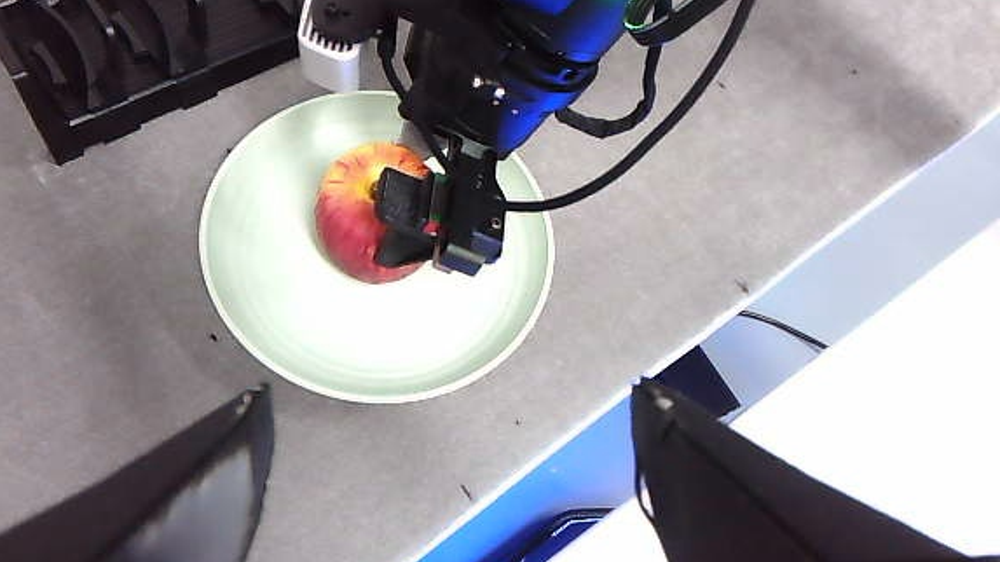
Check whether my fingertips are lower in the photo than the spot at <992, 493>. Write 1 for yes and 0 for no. 0.
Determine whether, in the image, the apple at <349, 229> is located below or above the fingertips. Above.
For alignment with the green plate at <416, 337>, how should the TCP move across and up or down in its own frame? 0.021 m left / 0.130 m down.
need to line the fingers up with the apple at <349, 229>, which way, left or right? Left.
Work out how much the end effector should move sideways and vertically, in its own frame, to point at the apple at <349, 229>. 0.053 m left / 0.061 m down.
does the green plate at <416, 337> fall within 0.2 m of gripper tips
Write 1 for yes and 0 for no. 0
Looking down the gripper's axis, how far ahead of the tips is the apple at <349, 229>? About 0.267 m.
